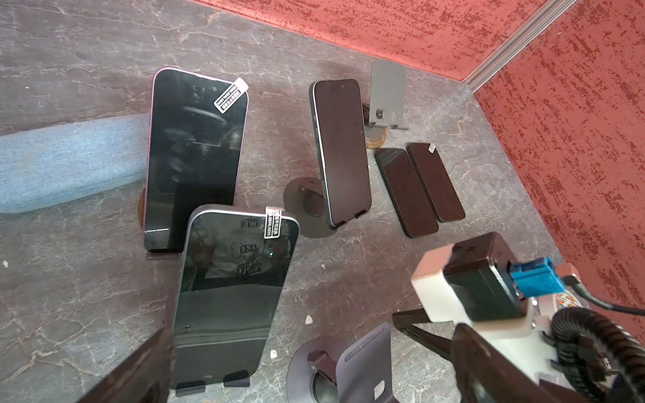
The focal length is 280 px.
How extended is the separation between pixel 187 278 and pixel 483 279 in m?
0.166

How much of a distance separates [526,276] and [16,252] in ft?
1.172

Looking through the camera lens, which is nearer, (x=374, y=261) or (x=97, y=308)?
(x=97, y=308)

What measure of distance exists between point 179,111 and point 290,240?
127mm

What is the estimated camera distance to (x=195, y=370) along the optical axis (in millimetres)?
217

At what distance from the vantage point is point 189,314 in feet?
0.619

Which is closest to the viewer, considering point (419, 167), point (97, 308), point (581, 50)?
point (97, 308)

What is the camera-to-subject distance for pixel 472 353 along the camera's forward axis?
87 millimetres

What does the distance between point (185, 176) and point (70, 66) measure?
0.227 meters

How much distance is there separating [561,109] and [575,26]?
0.171 m

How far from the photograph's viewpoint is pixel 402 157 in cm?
49.5

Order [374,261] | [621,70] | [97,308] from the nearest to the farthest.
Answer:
[97,308], [374,261], [621,70]

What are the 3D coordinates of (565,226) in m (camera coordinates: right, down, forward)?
(0.549, 0.049, 0.654)

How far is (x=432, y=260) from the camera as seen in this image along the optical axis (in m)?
0.164

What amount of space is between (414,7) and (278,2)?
0.286 metres

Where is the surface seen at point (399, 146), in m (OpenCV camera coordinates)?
(0.143, -0.096, 0.518)

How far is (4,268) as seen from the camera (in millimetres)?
216

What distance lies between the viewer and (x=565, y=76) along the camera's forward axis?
25.10 inches

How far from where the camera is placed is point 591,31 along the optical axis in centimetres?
59.7

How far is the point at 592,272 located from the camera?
2.026 ft

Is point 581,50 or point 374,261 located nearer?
point 374,261

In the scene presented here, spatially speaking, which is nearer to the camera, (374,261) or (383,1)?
(374,261)

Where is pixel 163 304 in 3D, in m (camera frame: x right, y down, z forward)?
(-0.146, 0.087, 0.255)
